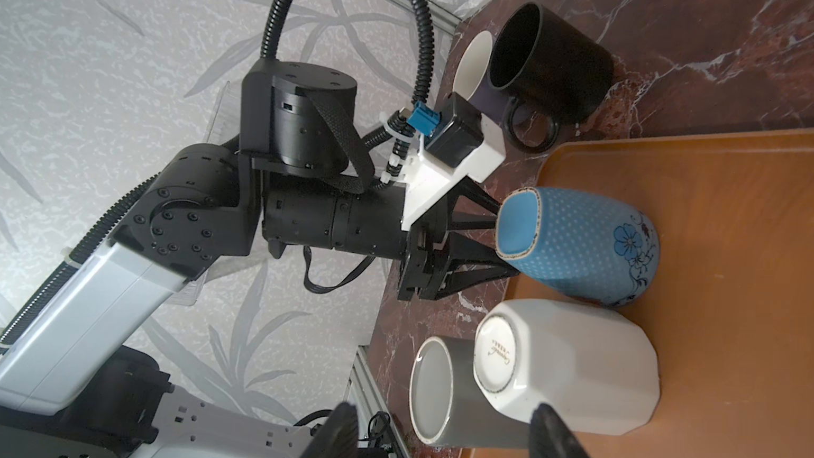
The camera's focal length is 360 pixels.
Question: Is the black mug at x=549, y=65 inside the sphere of radius 60cm centered on the gripper fingertips? Reply YES or NO.
Answer: YES

Question: To reach the blue dotted mug at x=575, y=246 in this image, which way should the black mug at x=549, y=65 go vertically?
Answer: down

Question: If only the gripper can move, must it move right to line up with the blue dotted mug at x=575, y=246? Reply YES or NO.
Answer: YES

